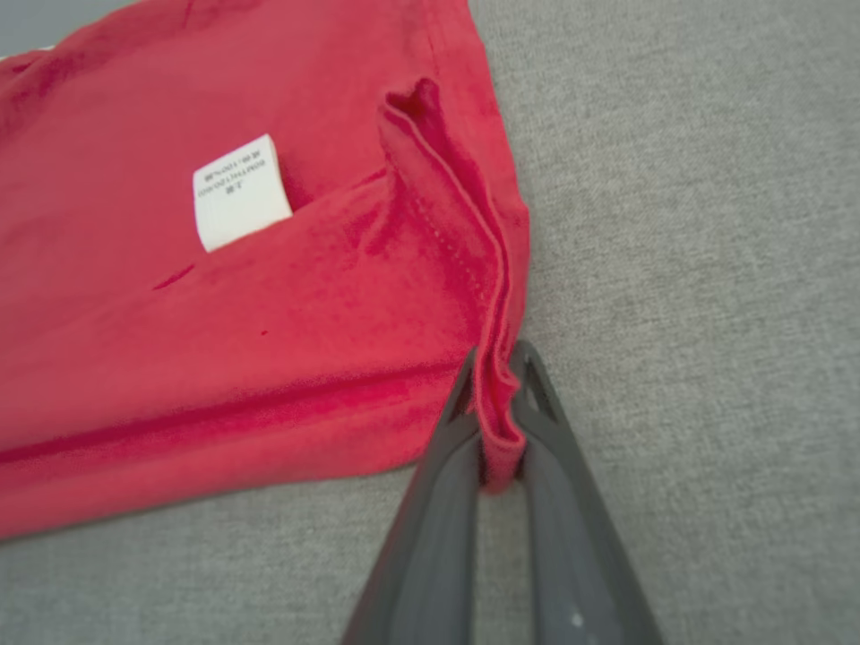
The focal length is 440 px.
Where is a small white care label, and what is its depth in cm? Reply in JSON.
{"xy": [240, 195], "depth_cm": 12.2}
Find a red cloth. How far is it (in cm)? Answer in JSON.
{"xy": [149, 373], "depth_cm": 11.6}
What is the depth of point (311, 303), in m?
0.116
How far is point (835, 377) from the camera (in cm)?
8.6
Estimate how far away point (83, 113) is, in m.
0.176
